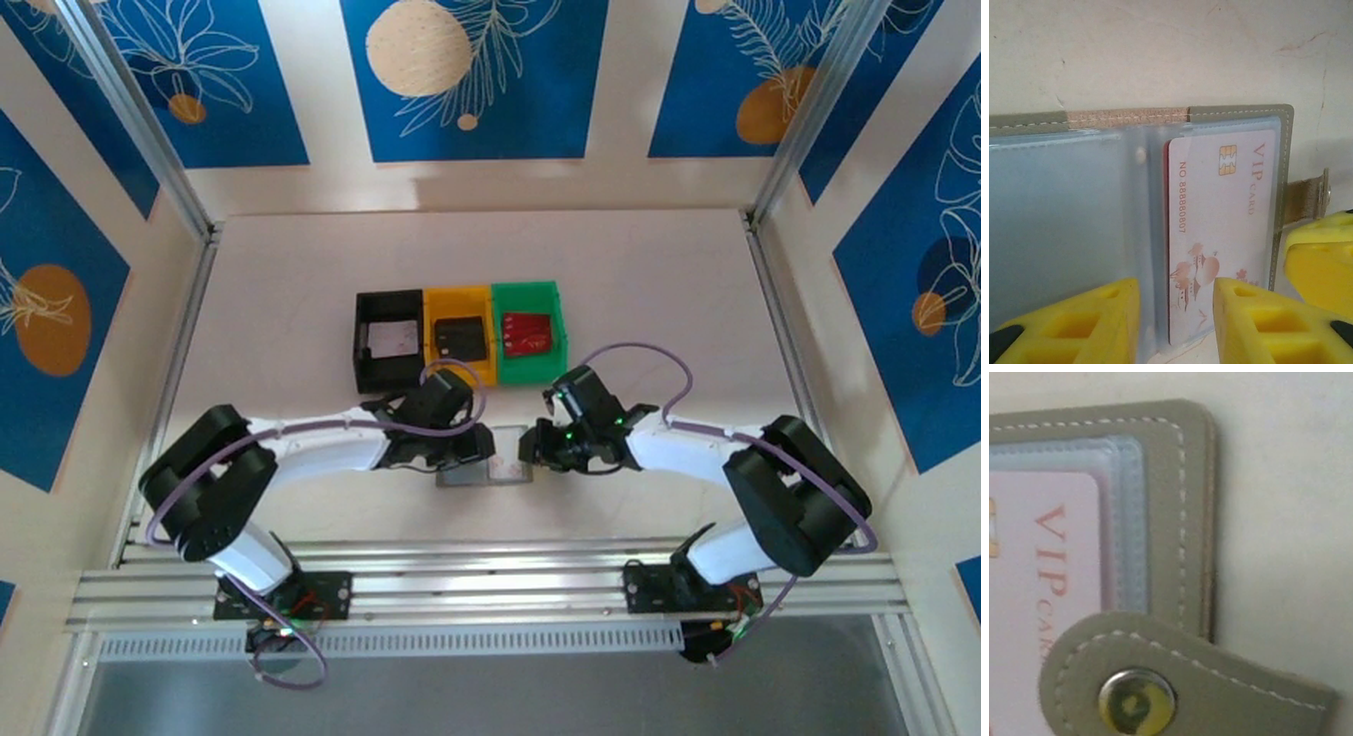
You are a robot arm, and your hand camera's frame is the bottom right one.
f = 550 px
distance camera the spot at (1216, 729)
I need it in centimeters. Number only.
7.9
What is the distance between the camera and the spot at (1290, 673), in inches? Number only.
3.3
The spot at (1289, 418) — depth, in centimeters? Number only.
7.9
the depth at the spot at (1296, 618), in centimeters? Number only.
8.3
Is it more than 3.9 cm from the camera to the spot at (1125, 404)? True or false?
True.
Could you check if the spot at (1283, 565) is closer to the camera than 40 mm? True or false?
False.
